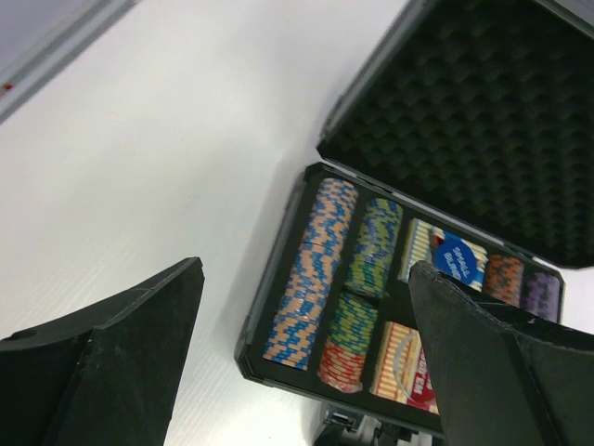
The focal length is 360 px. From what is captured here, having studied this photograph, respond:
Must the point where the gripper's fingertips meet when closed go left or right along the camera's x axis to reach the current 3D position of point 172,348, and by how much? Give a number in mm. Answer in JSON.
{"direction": "left", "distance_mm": 43}

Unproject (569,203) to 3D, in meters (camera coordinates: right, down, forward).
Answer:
(0.258, -0.019, 0.345)

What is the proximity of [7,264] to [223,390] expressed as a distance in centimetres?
21.9

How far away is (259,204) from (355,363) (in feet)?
0.60

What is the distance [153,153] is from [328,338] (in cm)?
24.7

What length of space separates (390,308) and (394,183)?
0.409ft

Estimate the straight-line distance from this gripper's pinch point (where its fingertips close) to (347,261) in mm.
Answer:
201

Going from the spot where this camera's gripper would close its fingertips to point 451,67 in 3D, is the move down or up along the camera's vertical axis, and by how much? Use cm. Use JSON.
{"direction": "up", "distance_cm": 12.7}

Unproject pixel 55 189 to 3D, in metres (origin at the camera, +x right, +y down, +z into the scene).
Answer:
(-0.228, -0.032, 0.332)

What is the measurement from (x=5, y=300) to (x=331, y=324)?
280mm

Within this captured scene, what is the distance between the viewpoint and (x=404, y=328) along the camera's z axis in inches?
13.25

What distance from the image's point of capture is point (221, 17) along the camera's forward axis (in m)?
0.42

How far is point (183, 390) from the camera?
1.073ft

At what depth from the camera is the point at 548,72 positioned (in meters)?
0.23

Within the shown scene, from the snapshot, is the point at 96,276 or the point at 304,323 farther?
the point at 96,276

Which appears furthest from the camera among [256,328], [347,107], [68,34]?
[68,34]

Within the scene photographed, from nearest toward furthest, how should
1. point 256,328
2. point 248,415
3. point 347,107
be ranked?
point 347,107, point 256,328, point 248,415

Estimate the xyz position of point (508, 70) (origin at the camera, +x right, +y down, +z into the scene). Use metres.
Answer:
(0.138, -0.102, 0.239)

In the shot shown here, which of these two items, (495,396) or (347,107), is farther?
(347,107)

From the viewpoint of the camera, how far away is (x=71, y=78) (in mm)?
356

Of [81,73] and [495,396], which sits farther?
[81,73]

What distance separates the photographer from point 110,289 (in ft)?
1.07

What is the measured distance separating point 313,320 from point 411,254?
12.1 centimetres

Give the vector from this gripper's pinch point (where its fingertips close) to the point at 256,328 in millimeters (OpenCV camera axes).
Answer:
(-39, 70, 159)

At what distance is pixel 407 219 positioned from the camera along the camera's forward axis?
0.37 m

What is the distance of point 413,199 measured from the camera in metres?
0.37

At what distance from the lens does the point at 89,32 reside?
0.38m
